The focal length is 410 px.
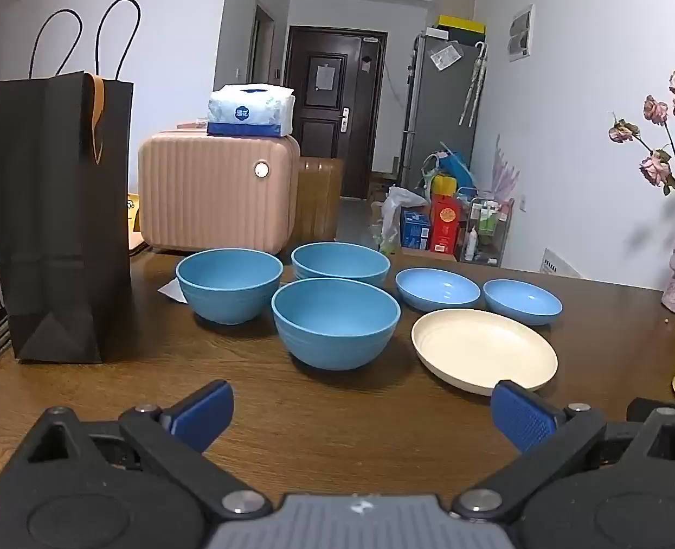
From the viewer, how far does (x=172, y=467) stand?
68 millimetres

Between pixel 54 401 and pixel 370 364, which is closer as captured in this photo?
pixel 54 401

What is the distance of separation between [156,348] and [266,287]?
16.4 centimetres

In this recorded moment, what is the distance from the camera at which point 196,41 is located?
2466 mm

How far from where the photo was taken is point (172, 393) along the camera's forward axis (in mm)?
405

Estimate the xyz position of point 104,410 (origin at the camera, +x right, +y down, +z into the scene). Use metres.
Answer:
(-0.248, 0.140, 0.361)

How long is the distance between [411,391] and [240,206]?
1.526 ft

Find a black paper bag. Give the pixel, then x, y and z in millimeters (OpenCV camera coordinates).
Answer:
[62,215], at (-295, -64, 359)

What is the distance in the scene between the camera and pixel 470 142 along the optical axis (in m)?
3.09

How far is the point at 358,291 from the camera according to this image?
54.0 cm

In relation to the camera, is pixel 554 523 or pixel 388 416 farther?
pixel 388 416

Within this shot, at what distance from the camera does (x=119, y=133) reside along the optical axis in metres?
0.49

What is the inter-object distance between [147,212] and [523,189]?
193.4 centimetres

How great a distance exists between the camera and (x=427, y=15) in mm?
4090

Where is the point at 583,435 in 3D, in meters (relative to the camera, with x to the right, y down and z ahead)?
(0.054, 0.036, 0.073)

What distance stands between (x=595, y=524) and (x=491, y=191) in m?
2.79

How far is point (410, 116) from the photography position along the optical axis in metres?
3.11

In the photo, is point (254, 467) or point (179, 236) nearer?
point (254, 467)
